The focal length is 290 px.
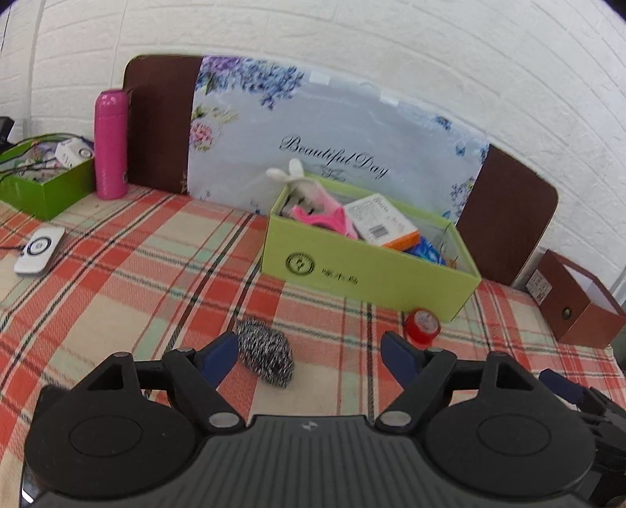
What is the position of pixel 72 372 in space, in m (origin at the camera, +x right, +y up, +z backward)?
(-0.222, -0.101, -0.190)

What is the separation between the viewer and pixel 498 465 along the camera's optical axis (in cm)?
3.8

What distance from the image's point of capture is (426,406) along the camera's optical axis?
64mm

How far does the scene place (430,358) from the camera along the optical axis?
0.326 feet

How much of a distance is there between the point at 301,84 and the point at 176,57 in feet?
0.727

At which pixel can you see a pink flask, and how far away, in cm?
(111, 144), 37.5 cm

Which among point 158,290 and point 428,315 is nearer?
point 158,290

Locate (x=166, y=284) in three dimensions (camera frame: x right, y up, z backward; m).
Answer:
(-0.167, -0.024, -0.312)

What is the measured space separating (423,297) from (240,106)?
15.15 inches

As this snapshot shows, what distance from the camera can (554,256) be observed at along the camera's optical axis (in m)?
0.455

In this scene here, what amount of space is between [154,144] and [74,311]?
0.335 m

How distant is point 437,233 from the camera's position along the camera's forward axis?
462 mm

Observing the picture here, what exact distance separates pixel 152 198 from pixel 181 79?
8.40 inches

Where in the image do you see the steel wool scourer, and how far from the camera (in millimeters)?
[266,358], 243 millimeters

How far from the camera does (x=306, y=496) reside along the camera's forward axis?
0.125 feet

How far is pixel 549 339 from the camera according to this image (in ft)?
1.322

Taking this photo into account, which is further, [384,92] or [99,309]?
[384,92]

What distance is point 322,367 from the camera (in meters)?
0.283

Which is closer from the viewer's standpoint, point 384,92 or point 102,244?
point 102,244
